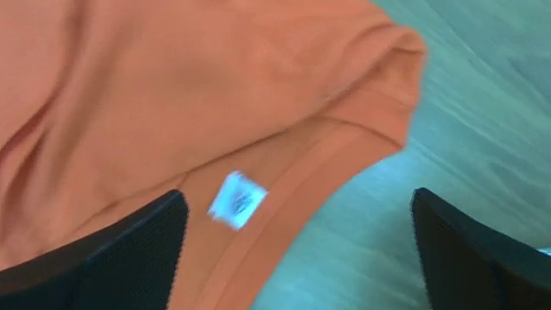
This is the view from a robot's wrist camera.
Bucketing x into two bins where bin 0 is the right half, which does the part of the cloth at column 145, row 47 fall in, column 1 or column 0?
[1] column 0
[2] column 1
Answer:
2
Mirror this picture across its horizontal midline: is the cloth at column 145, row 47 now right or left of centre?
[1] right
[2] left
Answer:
2
